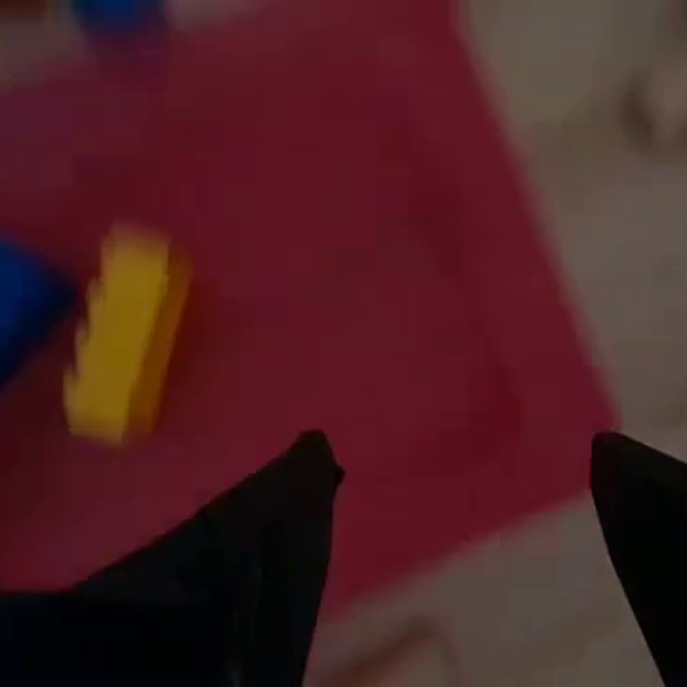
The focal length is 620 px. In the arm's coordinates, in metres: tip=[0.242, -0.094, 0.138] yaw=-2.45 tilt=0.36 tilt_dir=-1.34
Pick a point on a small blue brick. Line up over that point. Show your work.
Small blue brick: at (8, 302)
Spot straight below the gripper: (378, 386)
Gap right in the image ≈ -0.127 m
Gap up in the image ≈ 0.032 m
Image right, in the arm's axes = (cos(yaw), sin(yaw)) = (cos(-2.45), sin(-2.45)) = (-0.770, -0.638)
Image up, in the arm's axes = (-sin(yaw), cos(yaw)) = (0.638, -0.770)
Move = gap right × image right + gap up × image up = -0.127 × (-0.770, -0.638) + 0.032 × (0.638, -0.770) = (0.118, 0.056) m
New position = tip + move = (0.242, -0.094) + (0.118, 0.056) = (0.360, -0.038) m
Distance to move = √(0.118² + 0.056²) = 0.131 m
Lined up before moving (within 0.02 m)? 0.131 ≥ 0.02, so no
